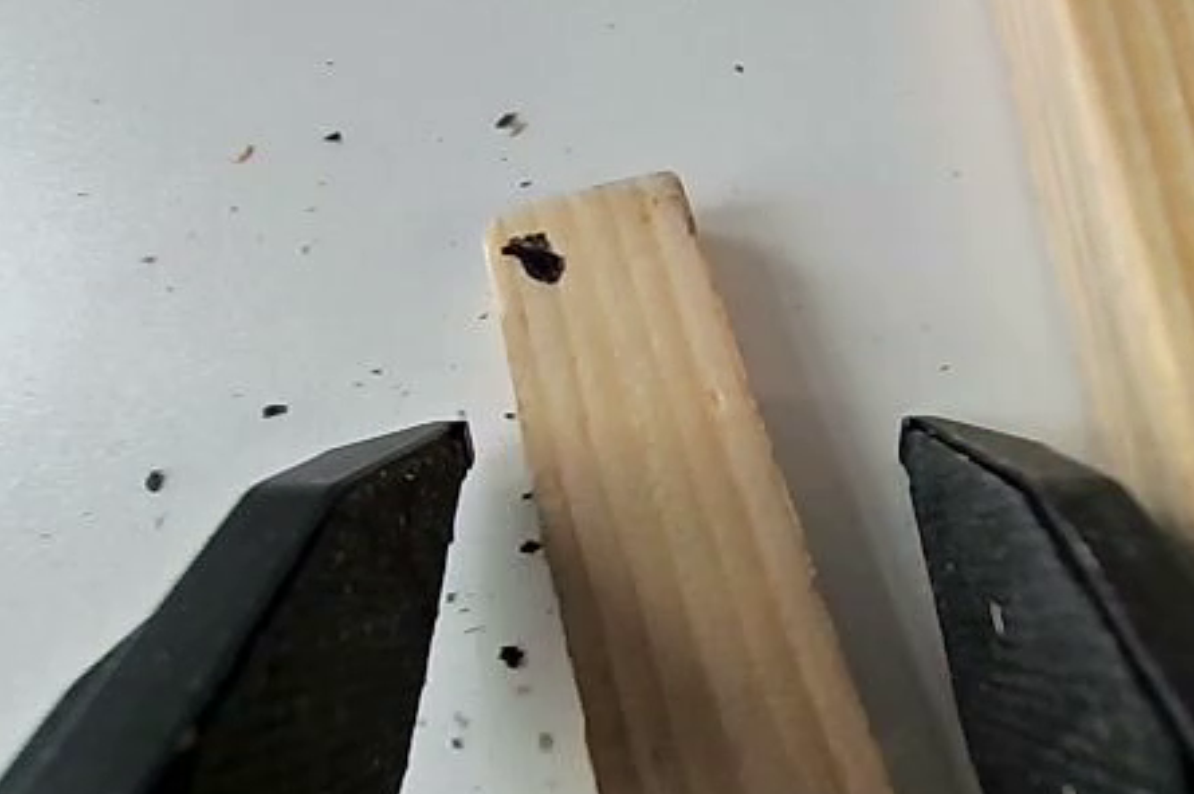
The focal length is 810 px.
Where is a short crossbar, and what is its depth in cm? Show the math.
Position in the image: (677, 607)
Endpoints: (570, 651), (810, 566)
Size in the image = √((810 − 570)² + (651 − 566)²) = 255 px
Real size ≈ 2.7 cm
Depth = focal length × real size / size in the image = 810 × 2.7 / 255 = 8.6 cm
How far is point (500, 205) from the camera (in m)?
0.115
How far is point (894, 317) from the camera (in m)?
0.107
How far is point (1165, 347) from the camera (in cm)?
8.4
